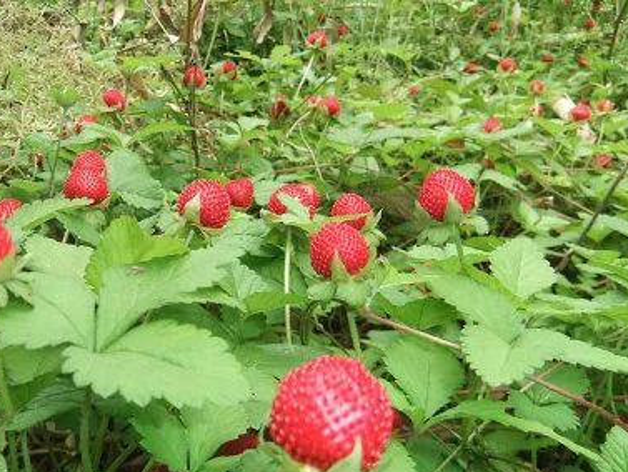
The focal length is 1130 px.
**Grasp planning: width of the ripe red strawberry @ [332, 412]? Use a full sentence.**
The breadth of the ripe red strawberry @ [332, 412] is about 1.5cm.

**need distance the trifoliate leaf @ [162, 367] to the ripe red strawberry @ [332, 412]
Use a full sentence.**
The vector from the trifoliate leaf @ [162, 367] to the ripe red strawberry @ [332, 412] has a length of 3.0cm.

